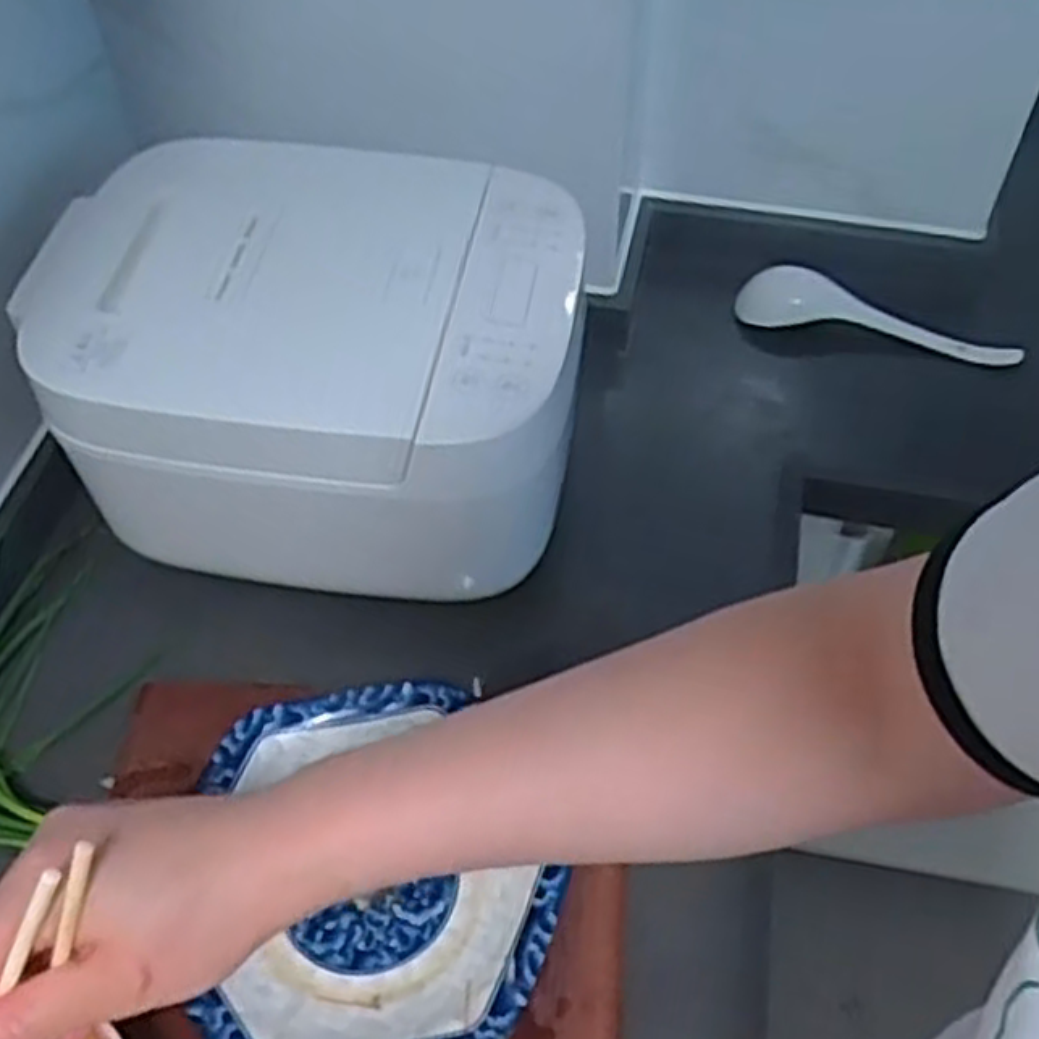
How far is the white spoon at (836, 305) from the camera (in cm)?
87.1
